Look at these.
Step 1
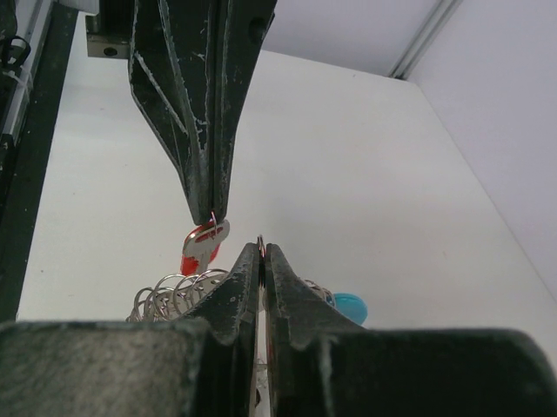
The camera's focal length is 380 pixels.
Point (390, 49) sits 85.1 centimetres from the camera.
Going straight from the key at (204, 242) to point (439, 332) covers 14.4 centimetres.
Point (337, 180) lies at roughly 56.4 centimetres from the camera.
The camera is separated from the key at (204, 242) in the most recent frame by 17.0 centimetres.
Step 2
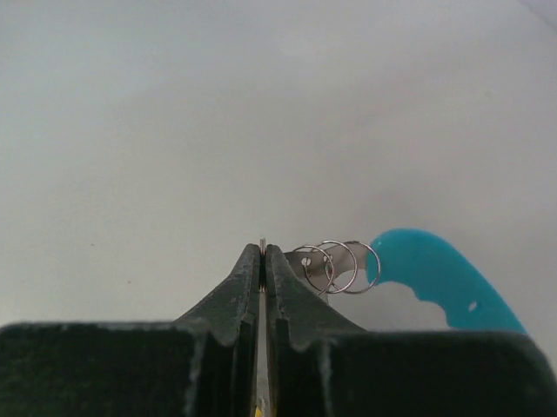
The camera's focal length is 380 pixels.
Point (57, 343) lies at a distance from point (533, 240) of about 36.3 centimetres.
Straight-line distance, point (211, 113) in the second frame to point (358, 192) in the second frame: 14.1 centimetres.
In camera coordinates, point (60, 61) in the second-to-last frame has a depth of 51.8 centimetres.
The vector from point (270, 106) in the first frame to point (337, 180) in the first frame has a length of 16.9 centimetres.
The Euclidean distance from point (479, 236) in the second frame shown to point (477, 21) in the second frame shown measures 29.8 centimetres.
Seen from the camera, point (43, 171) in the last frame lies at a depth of 26.9 centimetres.
